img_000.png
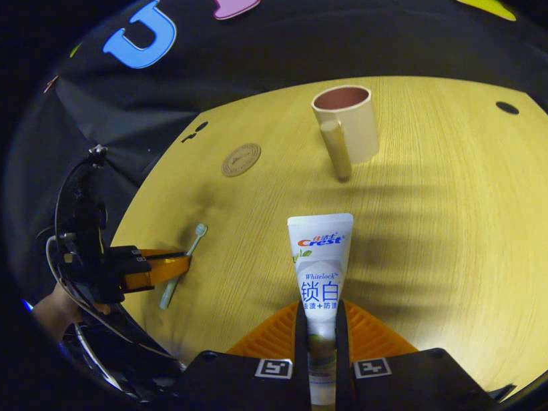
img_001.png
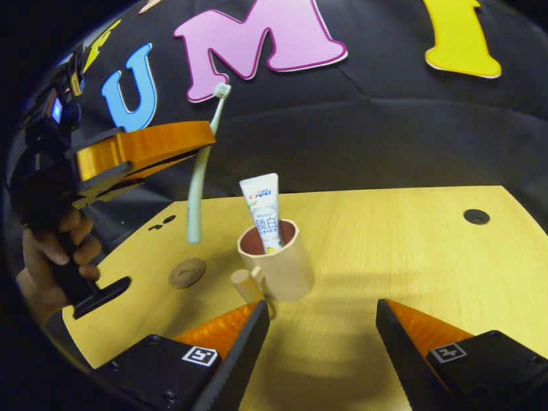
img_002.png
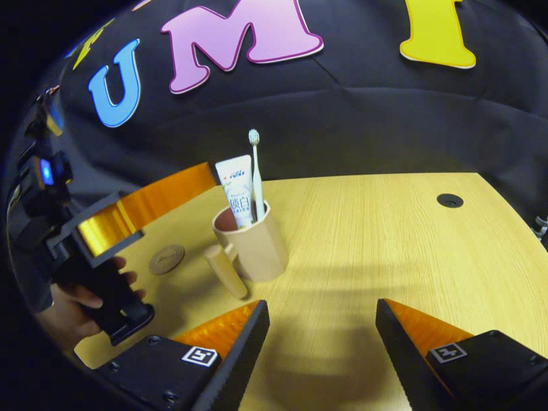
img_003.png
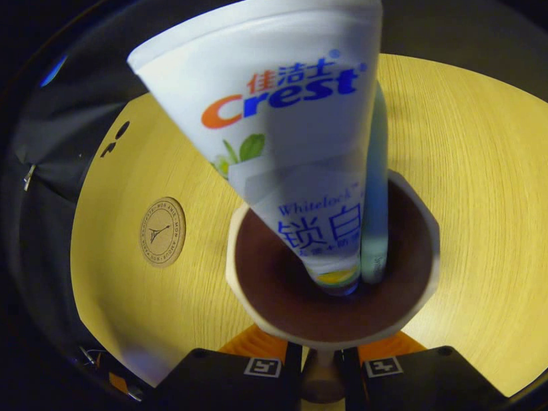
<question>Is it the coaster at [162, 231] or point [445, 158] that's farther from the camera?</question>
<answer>coaster at [162, 231]</answer>
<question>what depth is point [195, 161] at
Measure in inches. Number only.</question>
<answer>9.9</answer>
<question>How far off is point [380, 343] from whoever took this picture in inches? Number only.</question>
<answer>2.8</answer>
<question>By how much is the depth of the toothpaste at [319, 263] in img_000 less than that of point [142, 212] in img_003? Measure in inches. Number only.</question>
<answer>5.3</answer>
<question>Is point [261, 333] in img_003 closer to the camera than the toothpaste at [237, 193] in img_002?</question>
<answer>yes</answer>
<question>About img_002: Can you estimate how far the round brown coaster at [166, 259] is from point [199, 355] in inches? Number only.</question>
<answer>14.6</answer>
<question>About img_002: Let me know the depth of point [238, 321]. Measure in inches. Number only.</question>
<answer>4.5</answer>
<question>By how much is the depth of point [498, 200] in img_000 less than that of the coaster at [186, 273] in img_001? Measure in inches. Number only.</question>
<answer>9.4</answer>
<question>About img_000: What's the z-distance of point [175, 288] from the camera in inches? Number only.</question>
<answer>12.5</answer>
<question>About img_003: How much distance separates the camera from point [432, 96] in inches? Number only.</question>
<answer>6.6</answer>
